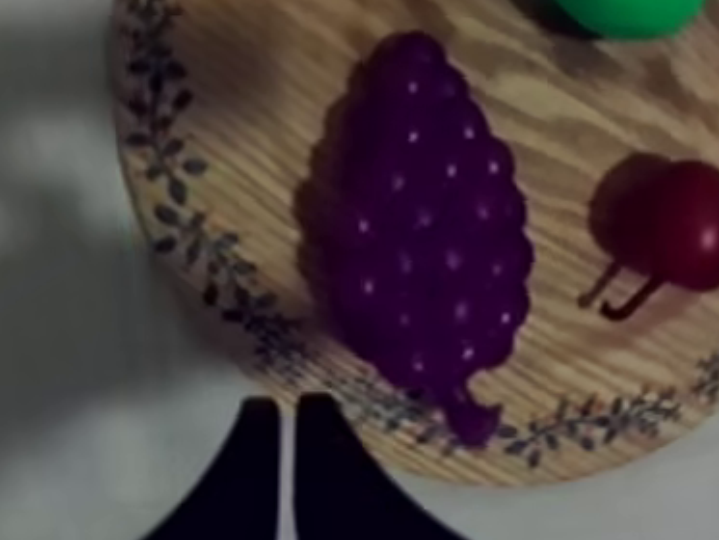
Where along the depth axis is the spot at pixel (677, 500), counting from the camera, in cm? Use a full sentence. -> The z-distance from the camera to the spot at pixel (677, 500) is 32.4 centimetres.
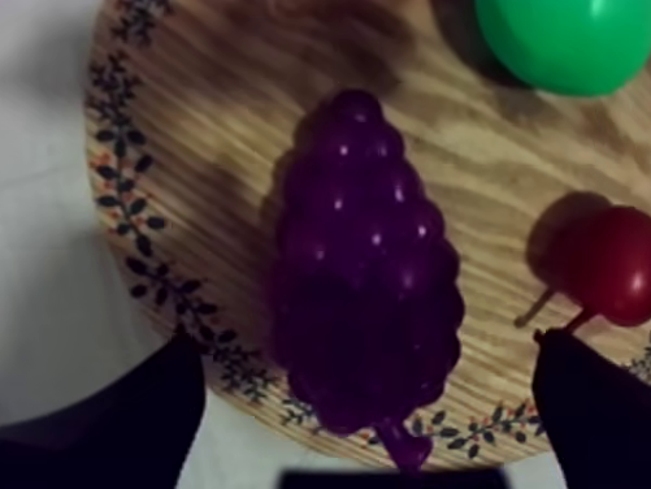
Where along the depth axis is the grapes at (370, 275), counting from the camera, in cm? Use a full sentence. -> The z-distance from the camera to the grapes at (370, 275) is 15.5 centimetres.
